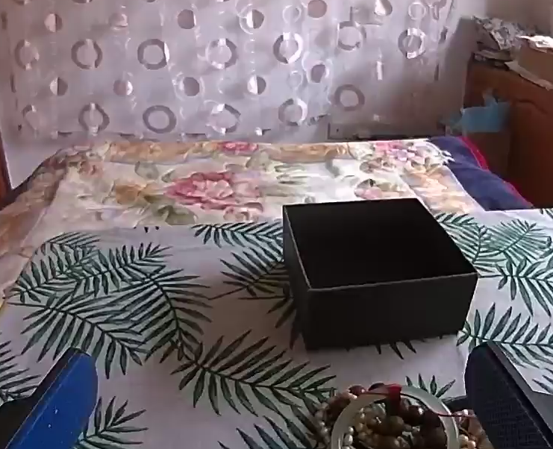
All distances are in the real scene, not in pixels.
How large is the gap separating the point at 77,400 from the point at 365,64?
223.0 cm

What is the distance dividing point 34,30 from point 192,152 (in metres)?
1.16

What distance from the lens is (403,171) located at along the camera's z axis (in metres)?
1.39

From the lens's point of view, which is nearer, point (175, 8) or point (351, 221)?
point (351, 221)

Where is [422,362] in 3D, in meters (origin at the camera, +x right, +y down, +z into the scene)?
(0.104, 0.098, 0.306)

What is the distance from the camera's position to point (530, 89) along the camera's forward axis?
1.70 metres

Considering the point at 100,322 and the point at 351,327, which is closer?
the point at 351,327

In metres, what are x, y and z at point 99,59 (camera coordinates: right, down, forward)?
(-0.834, -0.775, 1.949)

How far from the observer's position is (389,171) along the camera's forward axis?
1.38 m

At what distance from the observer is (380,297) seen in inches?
11.82

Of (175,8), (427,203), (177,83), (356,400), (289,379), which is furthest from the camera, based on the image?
(177,83)

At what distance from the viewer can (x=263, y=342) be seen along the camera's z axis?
0.33 m

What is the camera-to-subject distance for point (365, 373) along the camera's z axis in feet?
0.98

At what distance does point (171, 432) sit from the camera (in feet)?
0.84

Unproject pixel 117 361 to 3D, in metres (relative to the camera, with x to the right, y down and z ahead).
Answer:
(-0.115, 0.099, 0.309)

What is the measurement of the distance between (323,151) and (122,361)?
1255mm

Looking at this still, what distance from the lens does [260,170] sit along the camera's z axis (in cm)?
138.2

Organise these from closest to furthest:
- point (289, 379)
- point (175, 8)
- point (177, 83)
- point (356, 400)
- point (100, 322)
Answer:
point (356, 400), point (289, 379), point (100, 322), point (175, 8), point (177, 83)

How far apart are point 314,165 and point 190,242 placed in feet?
3.28

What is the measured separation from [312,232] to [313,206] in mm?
23

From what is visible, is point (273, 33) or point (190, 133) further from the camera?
point (190, 133)

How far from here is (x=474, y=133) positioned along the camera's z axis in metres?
1.85

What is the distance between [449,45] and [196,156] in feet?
4.88
